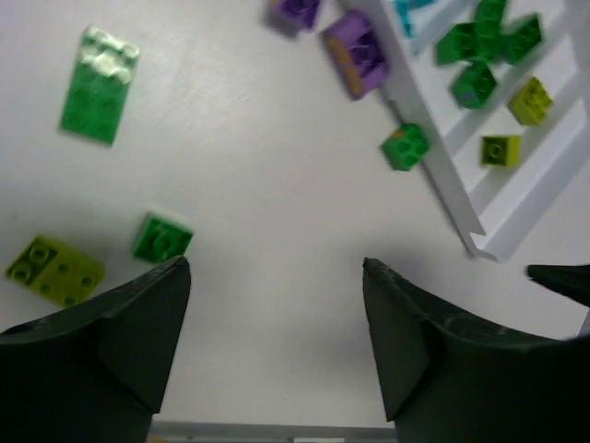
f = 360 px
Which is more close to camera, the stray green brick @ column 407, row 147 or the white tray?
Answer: stray green brick
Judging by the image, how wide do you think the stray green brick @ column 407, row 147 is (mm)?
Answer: 39
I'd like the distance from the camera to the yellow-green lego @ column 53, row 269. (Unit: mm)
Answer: 225
